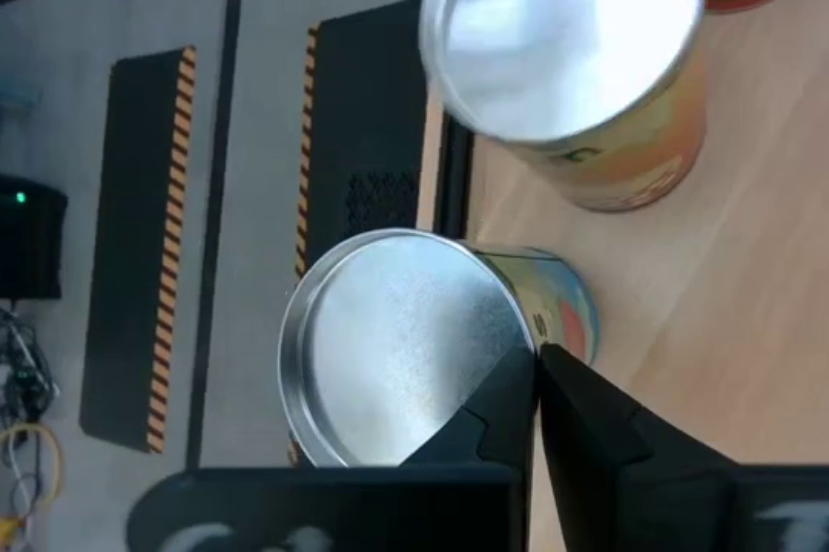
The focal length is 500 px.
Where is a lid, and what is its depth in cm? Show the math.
Location: (539, 63)
Endpoints: (427, 71), (668, 71)
Span in the image = 668 - 427 = 241 px
Actual span: about 5.8 cm
Distance = focal length * actual span / span in the image = 500 * 5.8 / 241 = 12.0 cm
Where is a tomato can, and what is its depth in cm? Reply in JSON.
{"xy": [567, 77], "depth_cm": 11.3}
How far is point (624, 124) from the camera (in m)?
0.114
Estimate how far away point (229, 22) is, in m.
1.746
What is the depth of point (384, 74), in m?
1.447
